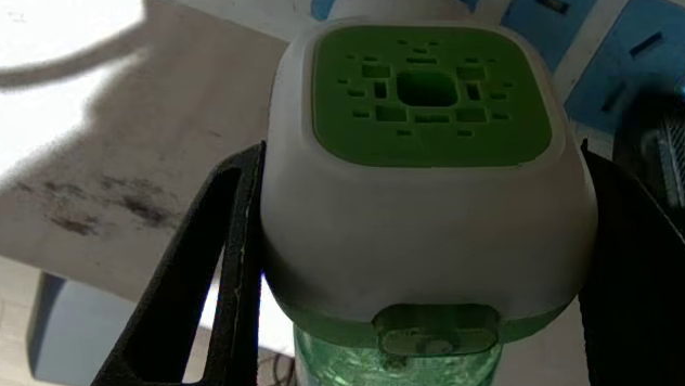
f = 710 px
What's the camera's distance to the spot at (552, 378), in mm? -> About 274 millimeters
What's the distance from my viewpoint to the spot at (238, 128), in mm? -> About 217 millimeters
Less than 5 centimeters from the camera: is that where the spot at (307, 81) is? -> No
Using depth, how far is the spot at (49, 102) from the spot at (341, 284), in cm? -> About 15.0 centimeters
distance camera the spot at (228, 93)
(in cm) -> About 21.2 centimeters
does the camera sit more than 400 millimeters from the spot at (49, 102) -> No
